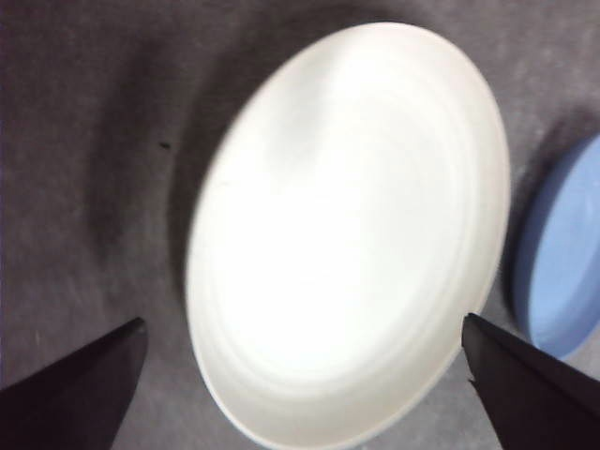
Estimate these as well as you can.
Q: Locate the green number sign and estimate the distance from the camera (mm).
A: No green number sign visible.
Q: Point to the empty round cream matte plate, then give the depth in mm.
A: <352, 235>, 225 mm
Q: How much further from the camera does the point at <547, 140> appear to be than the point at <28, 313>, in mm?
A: Around 176 mm.
